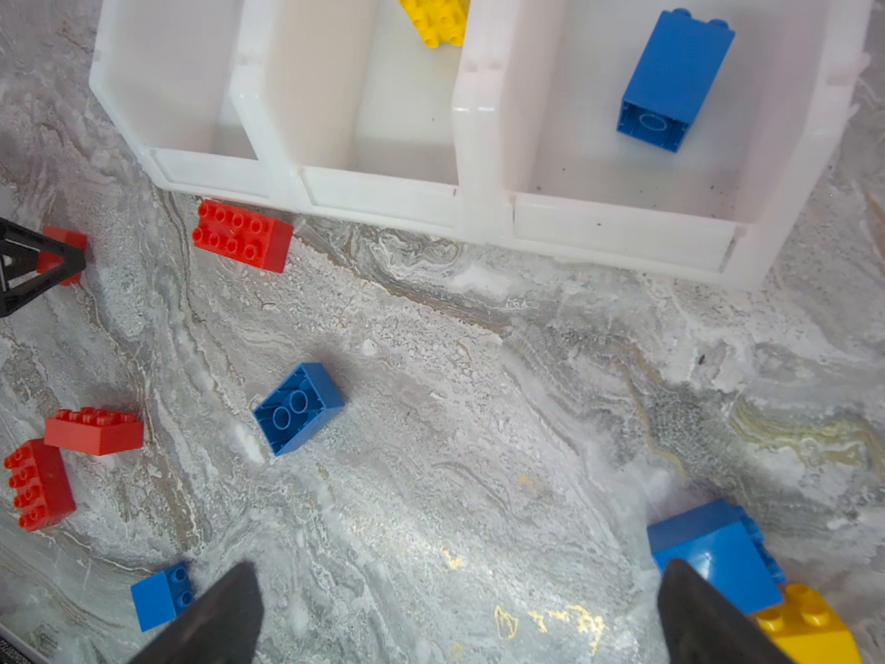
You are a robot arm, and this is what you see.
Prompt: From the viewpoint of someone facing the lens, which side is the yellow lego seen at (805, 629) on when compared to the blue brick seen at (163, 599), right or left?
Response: left

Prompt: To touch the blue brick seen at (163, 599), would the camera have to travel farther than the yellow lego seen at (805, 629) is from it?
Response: yes

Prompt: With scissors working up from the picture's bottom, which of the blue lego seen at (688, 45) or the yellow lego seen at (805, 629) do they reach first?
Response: the yellow lego

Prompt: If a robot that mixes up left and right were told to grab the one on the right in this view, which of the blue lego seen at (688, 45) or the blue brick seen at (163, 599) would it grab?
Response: the blue brick

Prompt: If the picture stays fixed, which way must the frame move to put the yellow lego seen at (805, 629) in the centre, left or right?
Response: right

